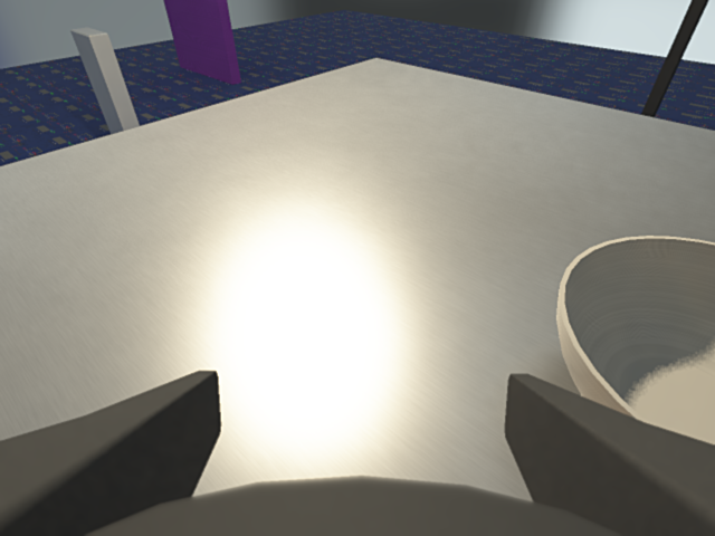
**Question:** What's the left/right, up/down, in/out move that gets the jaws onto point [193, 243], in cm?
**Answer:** That's 16.5cm left, 0.3cm up and 29.7cm forward.

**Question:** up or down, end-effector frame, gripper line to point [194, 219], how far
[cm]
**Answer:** It's 2.5cm up.

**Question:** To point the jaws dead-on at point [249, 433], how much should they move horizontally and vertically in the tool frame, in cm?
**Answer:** Jog 6.9cm left and 9.2cm down.

